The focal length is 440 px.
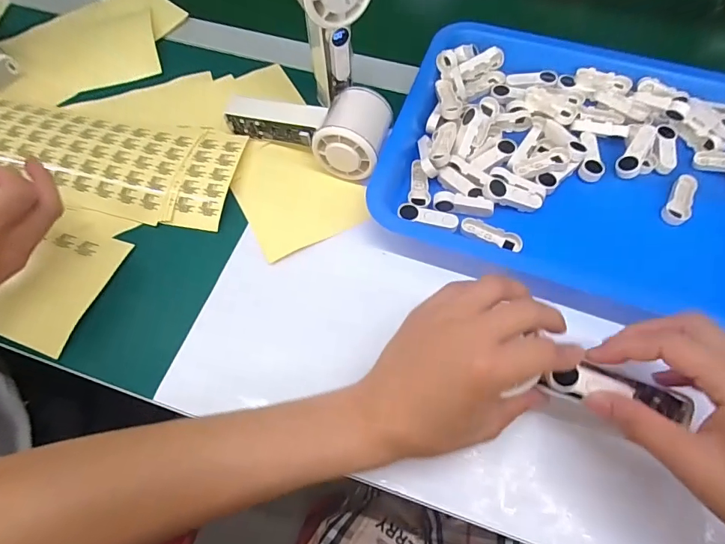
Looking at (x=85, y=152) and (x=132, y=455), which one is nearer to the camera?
(x=132, y=455)

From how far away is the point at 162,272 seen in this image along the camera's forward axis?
14.03 inches

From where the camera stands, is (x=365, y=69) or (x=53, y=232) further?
(x=365, y=69)

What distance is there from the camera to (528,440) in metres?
0.294

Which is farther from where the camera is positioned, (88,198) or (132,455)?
(88,198)

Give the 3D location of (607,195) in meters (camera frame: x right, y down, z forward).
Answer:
(0.217, -0.068, 0.387)

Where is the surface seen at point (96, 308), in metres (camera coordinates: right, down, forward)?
(-0.209, 0.029, 0.343)

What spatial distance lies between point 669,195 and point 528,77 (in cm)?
17.2

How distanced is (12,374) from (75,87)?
315 millimetres

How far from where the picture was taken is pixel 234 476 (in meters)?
0.210

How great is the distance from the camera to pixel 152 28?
0.470 meters

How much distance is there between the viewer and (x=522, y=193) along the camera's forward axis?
36.1cm

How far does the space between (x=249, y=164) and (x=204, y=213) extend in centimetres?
6.3

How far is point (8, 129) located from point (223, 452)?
39.4cm

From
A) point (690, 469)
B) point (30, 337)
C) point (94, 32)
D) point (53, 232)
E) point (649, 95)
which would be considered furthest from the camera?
point (94, 32)

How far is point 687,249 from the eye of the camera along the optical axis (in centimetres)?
36.9

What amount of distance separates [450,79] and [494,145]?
0.081 metres

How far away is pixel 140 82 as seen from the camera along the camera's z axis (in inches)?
17.78

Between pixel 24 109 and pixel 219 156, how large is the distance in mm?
210

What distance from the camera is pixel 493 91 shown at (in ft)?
1.401

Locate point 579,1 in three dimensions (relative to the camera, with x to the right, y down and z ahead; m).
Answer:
(0.530, -0.660, 1.065)

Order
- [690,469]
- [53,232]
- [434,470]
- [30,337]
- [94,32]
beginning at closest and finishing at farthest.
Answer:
1. [690,469]
2. [434,470]
3. [30,337]
4. [53,232]
5. [94,32]

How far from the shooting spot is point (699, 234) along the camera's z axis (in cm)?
36.4
